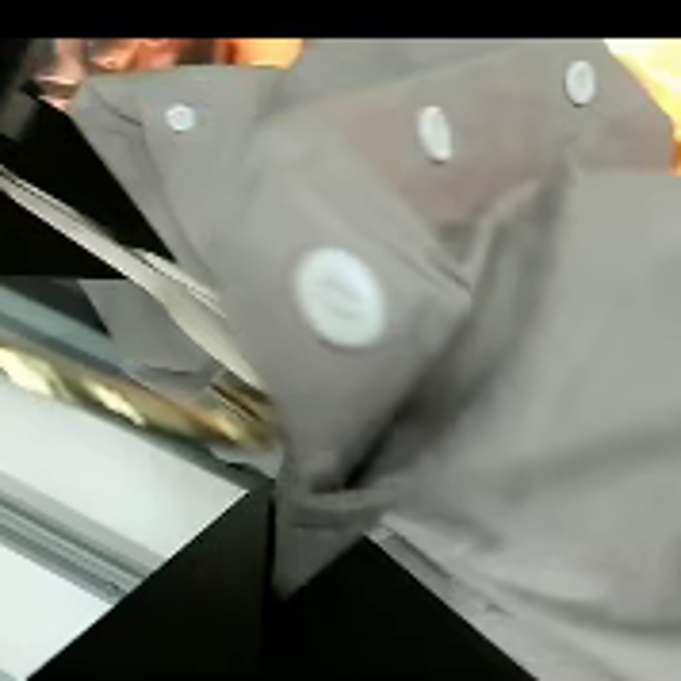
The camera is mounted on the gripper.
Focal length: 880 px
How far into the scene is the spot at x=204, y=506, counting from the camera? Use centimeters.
47

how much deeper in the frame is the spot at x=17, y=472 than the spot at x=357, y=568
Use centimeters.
39

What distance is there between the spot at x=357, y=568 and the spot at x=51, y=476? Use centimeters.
43

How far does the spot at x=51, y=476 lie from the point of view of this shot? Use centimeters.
50

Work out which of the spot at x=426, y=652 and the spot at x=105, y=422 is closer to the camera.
spot at x=426, y=652

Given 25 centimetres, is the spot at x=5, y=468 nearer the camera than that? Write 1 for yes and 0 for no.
0

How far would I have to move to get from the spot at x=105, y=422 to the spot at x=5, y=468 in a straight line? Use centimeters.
8

